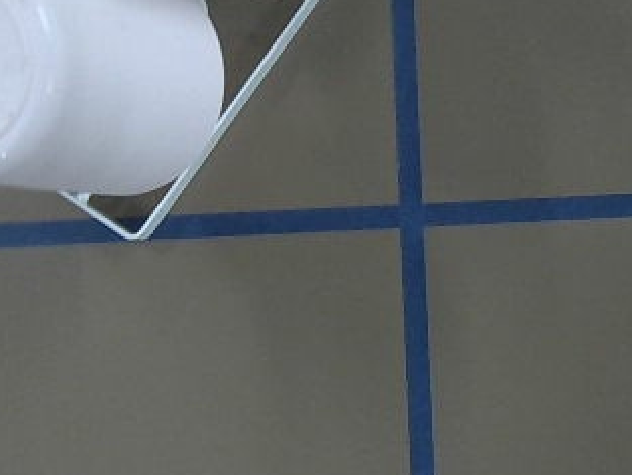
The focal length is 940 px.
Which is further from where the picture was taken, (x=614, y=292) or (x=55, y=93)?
(x=614, y=292)

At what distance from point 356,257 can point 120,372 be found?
0.353 ft

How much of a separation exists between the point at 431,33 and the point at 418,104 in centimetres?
3.1

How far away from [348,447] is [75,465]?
0.364 ft

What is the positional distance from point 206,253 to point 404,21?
5.03 inches

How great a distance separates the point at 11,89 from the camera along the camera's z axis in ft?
0.779

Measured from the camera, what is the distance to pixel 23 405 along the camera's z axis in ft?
1.310

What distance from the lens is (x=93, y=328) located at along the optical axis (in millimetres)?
398

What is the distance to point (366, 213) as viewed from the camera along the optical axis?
39.1 cm

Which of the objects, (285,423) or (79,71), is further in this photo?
(285,423)

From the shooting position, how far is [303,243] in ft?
1.289

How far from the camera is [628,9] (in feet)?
1.268

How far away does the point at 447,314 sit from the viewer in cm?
38.7

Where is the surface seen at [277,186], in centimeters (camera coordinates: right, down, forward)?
(-1.6, -2.1, 39.5)

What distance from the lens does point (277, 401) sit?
391 mm

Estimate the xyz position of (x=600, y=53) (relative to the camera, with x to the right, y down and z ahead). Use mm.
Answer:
(120, -78, 387)

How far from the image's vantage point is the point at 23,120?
239mm

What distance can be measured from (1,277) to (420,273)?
0.173m

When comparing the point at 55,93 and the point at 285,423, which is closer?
the point at 55,93

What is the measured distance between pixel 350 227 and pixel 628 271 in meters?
0.118

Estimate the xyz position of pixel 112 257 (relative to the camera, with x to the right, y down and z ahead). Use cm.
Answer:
(-8.4, 0.8, 39.9)
